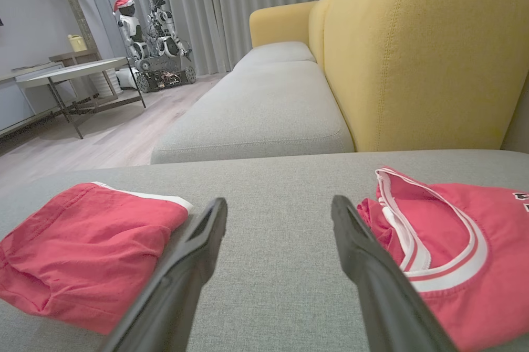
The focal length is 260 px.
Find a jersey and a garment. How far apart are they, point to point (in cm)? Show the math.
Jersey: pixel (490, 268), depth ≈ 20.9 cm
Garment: pixel (81, 255), depth ≈ 24.0 cm
Difference across the image ≈ 36.2 cm
Depth difference = 24.0 - 20.9 = 3.1 cm
Distance = sqrt(difference across the image^2 + depth difference^2) = sqrt(36.2^2 + 3.1^2) = 36.3 cm
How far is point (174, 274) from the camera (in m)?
0.072
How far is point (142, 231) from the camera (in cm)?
27.0
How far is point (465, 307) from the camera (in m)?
0.192
